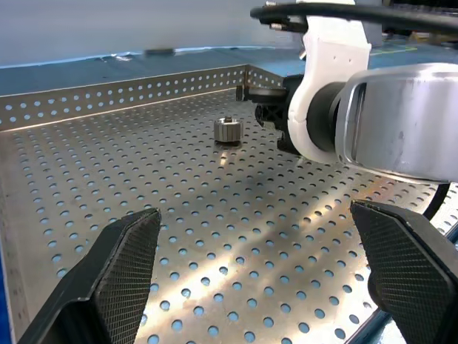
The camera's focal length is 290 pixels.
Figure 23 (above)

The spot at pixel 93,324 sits 0.06 metres from the camera.
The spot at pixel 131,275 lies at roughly 0.08 metres from the camera.
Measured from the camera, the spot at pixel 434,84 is 0.12 metres away.
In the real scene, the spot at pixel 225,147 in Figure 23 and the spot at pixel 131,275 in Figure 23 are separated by 0.29 metres, point to point.
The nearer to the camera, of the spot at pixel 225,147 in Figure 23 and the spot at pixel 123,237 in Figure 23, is the spot at pixel 123,237 in Figure 23.
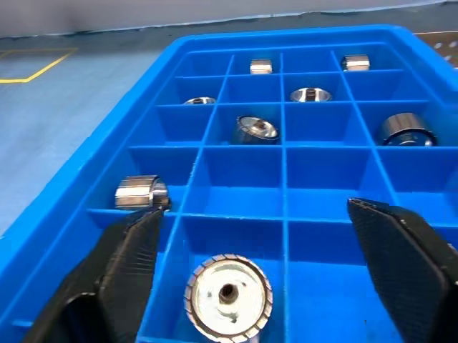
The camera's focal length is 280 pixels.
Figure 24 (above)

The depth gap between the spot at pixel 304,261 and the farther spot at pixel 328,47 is 0.12 metres.
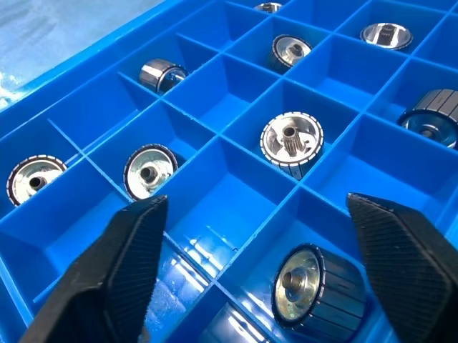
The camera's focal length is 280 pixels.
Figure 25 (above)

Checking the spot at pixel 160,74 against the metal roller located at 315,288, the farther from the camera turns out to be the spot at pixel 160,74.
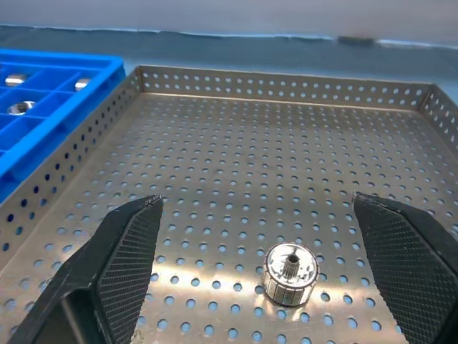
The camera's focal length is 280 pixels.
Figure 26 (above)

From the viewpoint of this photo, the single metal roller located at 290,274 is 0.19 metres away.
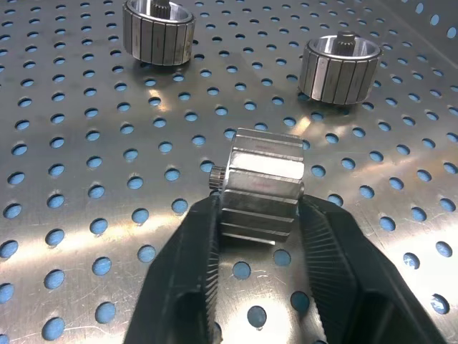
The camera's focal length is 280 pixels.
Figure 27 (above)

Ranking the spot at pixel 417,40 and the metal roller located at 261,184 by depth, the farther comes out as the spot at pixel 417,40.
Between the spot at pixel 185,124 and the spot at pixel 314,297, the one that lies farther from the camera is the spot at pixel 185,124.
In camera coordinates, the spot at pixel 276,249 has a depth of 0.11 metres.
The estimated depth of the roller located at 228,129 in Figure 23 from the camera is 0.35 metres.
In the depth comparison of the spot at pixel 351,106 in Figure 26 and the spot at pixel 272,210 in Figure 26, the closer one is the spot at pixel 272,210 in Figure 26.
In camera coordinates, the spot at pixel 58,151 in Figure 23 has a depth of 0.32 metres.
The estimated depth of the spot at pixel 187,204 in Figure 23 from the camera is 0.27 metres.
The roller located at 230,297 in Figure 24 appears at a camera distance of 0.12 metres.
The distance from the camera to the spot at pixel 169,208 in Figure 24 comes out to 0.18 metres.
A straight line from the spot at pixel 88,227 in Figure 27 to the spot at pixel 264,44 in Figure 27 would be 0.17 metres long.
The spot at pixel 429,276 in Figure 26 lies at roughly 0.07 metres from the camera.
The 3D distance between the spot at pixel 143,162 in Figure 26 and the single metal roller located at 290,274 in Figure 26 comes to 0.21 metres.
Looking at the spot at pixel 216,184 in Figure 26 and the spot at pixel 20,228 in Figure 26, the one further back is the spot at pixel 216,184 in Figure 26.
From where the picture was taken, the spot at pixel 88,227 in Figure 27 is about 0.11 metres away.
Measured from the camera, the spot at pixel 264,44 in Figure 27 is 0.21 metres away.
